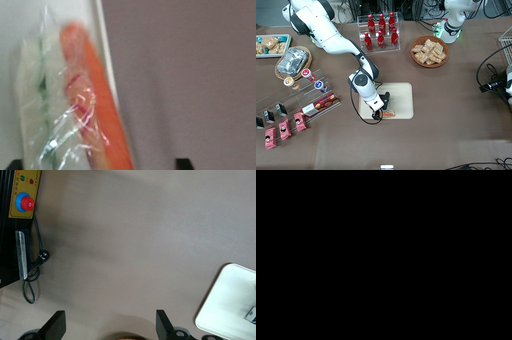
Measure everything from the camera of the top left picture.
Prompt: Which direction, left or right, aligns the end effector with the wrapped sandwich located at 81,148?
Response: left

